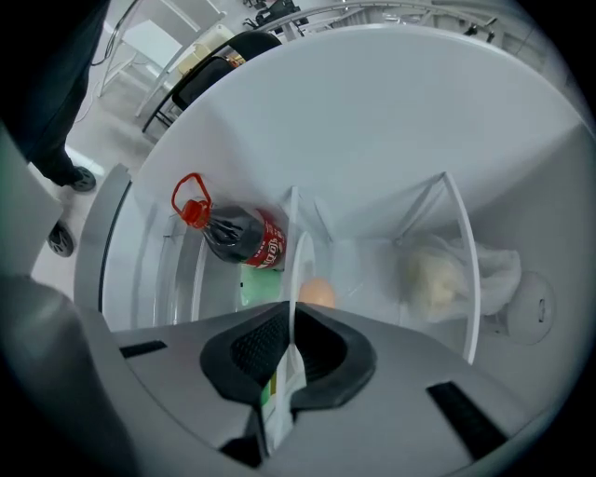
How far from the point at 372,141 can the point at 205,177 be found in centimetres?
21.0

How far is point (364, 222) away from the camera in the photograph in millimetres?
279

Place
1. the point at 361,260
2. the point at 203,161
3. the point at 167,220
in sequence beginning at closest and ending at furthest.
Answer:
the point at 203,161, the point at 167,220, the point at 361,260

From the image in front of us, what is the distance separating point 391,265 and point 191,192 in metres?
0.49

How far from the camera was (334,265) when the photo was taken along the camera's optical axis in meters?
0.40

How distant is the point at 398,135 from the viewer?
0.10m

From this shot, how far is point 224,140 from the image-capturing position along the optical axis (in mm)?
118

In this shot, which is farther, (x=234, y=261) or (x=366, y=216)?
(x=366, y=216)

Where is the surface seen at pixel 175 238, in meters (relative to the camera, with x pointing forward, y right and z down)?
(0.236, -0.252, 0.004)

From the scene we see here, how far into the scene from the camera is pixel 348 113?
3.48 inches

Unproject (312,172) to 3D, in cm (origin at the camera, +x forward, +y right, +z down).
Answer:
(16.2, 1.7, -7.7)

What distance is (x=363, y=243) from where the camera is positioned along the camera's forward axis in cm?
38.6

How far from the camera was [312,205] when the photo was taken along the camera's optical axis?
23.2cm

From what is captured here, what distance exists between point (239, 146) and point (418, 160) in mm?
195

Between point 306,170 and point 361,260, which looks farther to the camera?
point 361,260

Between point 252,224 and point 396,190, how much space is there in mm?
222

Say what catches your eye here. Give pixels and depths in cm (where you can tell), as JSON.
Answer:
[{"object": "egg", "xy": [318, 291]}, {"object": "dark cola bottle", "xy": [237, 235], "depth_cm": 19.6}, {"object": "plate", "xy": [305, 254]}, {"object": "white bag", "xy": [448, 275]}]

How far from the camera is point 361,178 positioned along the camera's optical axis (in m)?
0.16
